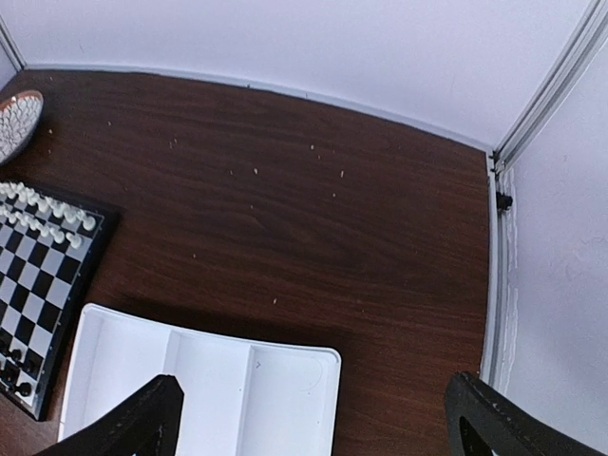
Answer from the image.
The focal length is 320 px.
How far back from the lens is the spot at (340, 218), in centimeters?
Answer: 38.8 centimeters
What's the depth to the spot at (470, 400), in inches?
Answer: 3.1 inches
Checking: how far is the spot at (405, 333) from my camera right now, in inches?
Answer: 12.9 inches
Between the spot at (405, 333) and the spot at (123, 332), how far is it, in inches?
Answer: 12.2 inches
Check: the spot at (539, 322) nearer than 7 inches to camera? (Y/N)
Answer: N
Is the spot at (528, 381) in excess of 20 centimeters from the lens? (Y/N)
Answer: Y
